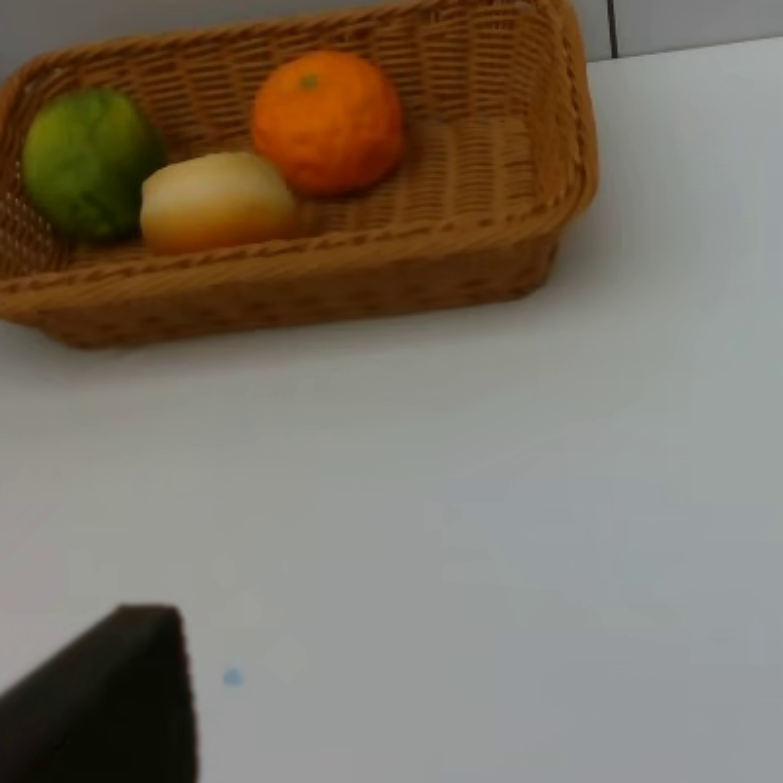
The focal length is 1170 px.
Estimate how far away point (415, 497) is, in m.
0.47
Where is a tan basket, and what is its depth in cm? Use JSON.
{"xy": [485, 63], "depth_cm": 62.6}
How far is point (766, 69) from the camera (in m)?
0.66
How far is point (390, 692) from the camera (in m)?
0.41
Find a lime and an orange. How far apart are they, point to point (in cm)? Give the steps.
Lime: at (92, 150), depth ~ 55.1 cm
Orange: at (326, 117), depth ~ 56.3 cm
Offset in the image plane ~ 10.7 cm
Depth offset = 56.3 - 55.1 = 1.2 cm
Straight-line distance = sqrt(offset in the image plane**2 + depth offset**2) = sqrt(10.7**2 + 1.2**2) = 10.8 cm
